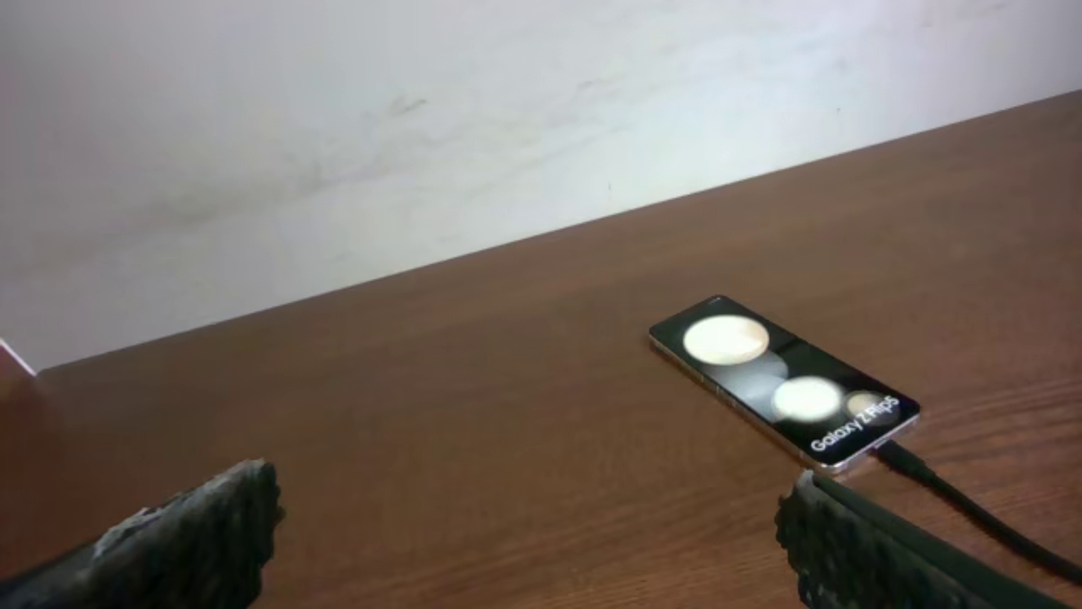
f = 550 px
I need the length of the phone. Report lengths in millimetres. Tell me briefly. The length of the phone is about 166mm.
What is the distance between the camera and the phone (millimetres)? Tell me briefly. Looking through the camera, the phone is about 314mm away.
